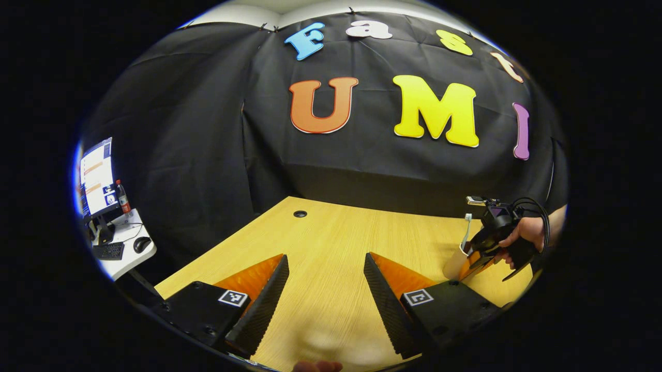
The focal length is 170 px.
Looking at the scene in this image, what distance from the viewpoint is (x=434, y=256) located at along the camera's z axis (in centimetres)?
35.8

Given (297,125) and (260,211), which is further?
(260,211)

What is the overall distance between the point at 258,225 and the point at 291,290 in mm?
289

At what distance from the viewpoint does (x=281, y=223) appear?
51.5cm

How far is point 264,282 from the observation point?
0.304 ft

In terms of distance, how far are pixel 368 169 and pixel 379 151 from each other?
0.286 ft

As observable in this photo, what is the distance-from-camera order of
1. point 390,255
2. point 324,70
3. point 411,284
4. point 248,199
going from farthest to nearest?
point 248,199, point 324,70, point 390,255, point 411,284

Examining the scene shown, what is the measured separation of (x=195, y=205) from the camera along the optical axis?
0.517 metres

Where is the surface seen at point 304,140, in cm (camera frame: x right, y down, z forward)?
(-10.3, -23.0, 62.8)

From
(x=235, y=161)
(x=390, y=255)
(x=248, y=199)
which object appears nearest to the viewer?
(x=390, y=255)

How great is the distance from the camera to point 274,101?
59.2 cm

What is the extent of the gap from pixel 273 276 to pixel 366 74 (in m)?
0.710

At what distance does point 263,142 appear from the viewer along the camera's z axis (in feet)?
2.197

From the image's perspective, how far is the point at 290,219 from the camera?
0.545 meters

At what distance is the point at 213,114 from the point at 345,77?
56.5 cm

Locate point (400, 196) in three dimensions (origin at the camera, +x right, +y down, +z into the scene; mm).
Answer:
(271, 23, 601)

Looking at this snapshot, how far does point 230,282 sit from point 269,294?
0.029m

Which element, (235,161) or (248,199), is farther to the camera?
(248,199)

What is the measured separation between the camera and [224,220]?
2.142 feet

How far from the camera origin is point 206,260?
29.6 centimetres

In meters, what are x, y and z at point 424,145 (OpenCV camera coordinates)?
(0.341, -0.184, 0.510)

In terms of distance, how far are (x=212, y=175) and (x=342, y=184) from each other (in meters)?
0.552
